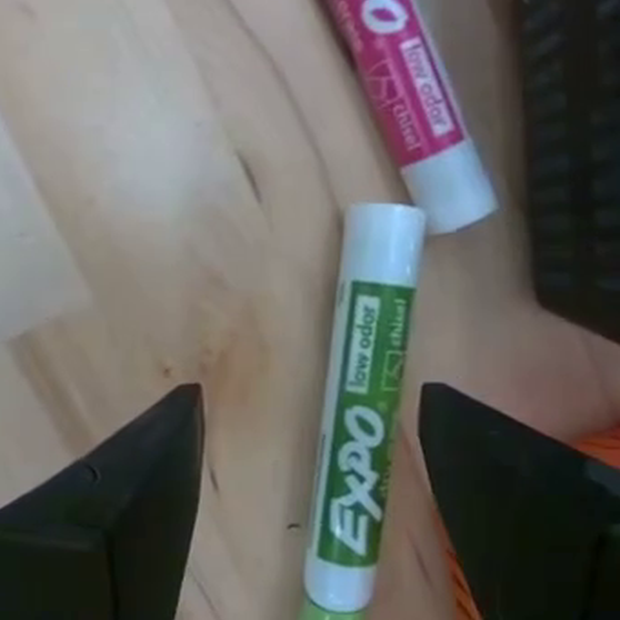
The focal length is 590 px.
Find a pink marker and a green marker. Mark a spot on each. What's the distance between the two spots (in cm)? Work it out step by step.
Pink marker: at (460, 177), depth ≈ 13.4 cm
Green marker: at (384, 226), depth ≈ 13.1 cm
Offset across the image ≈ 2.1 cm
Depth offset = 13.4 − 13.1 = 0.3 cm
Distance = √(offset across the image² + depth offset²) = √(2.1² + 0.3²) = 2.1 cm
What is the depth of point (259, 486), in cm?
14.3
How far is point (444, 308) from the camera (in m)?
0.15
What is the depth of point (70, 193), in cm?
12.9
